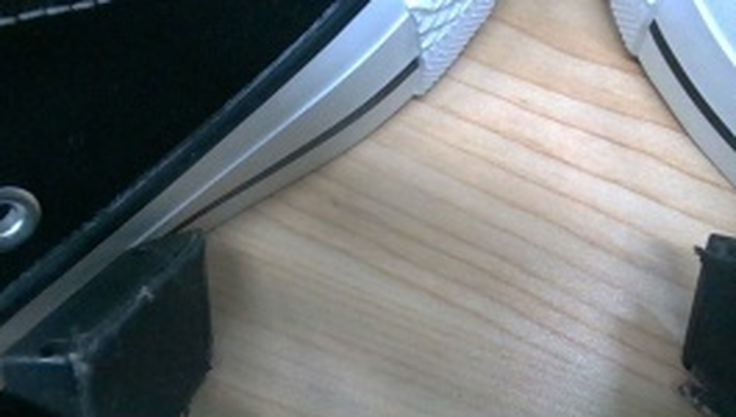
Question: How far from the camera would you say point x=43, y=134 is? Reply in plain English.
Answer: From the viewpoint of this photo, point x=43, y=134 is 6.9 centimeters away.

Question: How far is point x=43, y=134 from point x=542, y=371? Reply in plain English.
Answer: The direct distance between point x=43, y=134 and point x=542, y=371 works out to 8.0 centimeters.

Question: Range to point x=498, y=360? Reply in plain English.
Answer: Point x=498, y=360 sits 10.0 centimeters from the camera.

